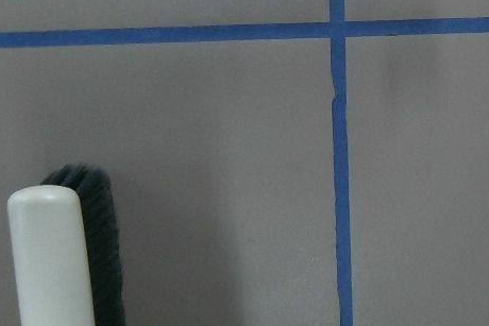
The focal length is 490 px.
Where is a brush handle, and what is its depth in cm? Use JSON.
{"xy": [45, 215], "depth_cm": 27.1}
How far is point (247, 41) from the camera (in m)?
0.320
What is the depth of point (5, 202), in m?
0.324
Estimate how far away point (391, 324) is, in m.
0.339
